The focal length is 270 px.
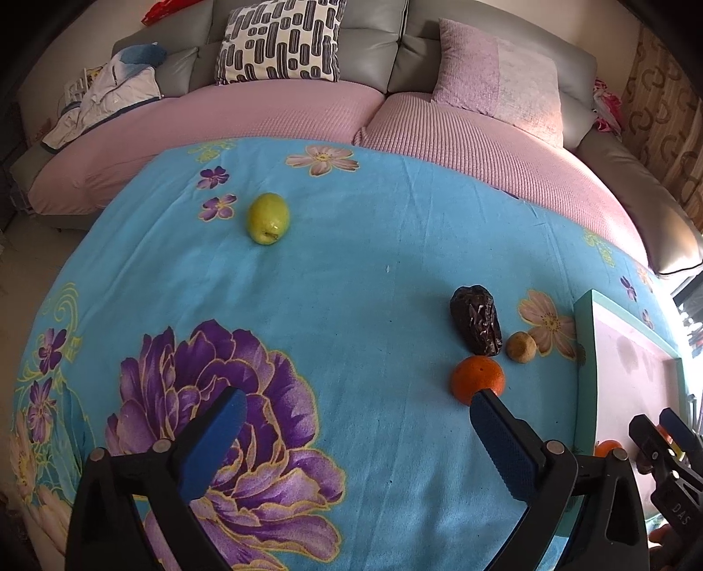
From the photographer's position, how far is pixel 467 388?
154 mm

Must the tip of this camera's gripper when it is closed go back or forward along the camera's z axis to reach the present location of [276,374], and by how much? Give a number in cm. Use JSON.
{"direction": "forward", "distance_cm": 3.4}

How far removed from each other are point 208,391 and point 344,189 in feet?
0.753

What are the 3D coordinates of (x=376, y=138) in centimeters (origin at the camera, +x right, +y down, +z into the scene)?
(3.4, -29.4, 39.5)

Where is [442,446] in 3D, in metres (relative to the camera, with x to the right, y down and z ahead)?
(0.055, 0.088, 0.151)

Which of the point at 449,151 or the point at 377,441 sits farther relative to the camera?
the point at 449,151

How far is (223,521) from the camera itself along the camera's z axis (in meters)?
0.110

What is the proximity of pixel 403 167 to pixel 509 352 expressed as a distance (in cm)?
24.9

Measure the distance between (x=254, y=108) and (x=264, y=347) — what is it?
20.06 inches

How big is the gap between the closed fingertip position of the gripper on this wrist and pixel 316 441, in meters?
0.052

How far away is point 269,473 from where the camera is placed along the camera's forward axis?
13.2 cm

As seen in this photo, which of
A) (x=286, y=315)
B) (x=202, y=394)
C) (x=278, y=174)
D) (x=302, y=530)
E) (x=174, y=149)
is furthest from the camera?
(x=174, y=149)

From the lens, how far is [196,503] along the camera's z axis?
0.113 meters

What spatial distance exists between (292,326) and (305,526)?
134 millimetres

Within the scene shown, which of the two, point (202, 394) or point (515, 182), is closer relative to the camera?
point (202, 394)

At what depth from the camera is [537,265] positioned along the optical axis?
247 mm

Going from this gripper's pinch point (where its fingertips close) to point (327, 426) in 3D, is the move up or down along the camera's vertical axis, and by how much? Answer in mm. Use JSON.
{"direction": "down", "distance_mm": 36}

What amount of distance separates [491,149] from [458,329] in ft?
1.300

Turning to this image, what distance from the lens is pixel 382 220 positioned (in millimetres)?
247

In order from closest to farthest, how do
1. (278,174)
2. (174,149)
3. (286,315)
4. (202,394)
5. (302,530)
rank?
1. (302,530)
2. (202,394)
3. (286,315)
4. (278,174)
5. (174,149)

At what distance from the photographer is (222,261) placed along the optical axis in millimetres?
206

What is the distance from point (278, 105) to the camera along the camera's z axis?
41.3 centimetres

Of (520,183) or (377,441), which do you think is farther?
(520,183)

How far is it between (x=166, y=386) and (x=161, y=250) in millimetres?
135

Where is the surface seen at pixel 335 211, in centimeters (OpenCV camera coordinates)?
(-2.0, -9.5, 24.8)

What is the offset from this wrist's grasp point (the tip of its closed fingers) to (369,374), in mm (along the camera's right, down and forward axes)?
(9, 8, 42)

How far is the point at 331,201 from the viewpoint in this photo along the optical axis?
0.254 m
